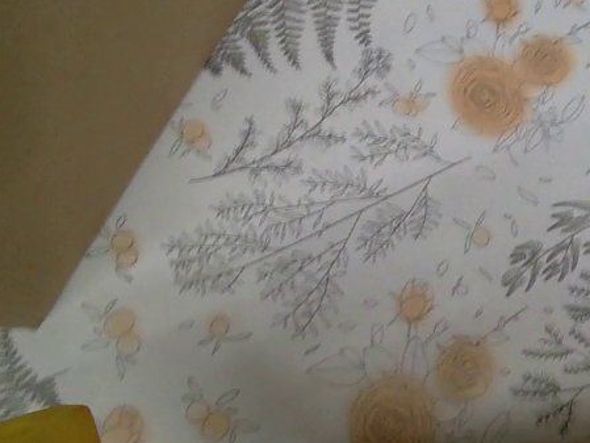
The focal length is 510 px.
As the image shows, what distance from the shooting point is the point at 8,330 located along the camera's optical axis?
0.228m

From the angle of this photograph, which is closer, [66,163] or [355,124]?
[66,163]

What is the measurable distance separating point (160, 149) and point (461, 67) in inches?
6.35

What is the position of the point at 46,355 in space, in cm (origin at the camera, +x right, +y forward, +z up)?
(-10.6, 22.7, -5.8)

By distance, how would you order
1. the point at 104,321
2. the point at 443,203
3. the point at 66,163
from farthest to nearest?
the point at 443,203
the point at 104,321
the point at 66,163

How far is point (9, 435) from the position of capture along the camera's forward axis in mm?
84

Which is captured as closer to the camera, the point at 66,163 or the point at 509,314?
the point at 66,163

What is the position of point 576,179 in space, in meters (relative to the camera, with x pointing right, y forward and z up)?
(0.148, 0.257, 0.022)

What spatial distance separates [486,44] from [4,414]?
29.2cm

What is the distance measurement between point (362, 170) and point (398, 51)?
2.77 inches

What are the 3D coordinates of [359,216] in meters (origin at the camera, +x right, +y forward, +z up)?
(0.032, 0.248, 0.003)

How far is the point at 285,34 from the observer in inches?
10.61

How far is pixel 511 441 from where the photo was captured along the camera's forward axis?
8.84 inches

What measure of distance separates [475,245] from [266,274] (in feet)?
0.339

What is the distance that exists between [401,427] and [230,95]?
0.585ft

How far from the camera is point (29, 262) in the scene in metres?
0.194

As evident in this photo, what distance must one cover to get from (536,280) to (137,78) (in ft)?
0.663

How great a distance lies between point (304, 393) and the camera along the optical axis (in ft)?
0.743

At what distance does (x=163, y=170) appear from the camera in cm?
24.9

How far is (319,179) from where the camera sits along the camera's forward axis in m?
0.251

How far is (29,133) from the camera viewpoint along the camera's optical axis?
0.154 m

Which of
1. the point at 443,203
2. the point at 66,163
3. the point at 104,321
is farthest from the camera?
the point at 443,203
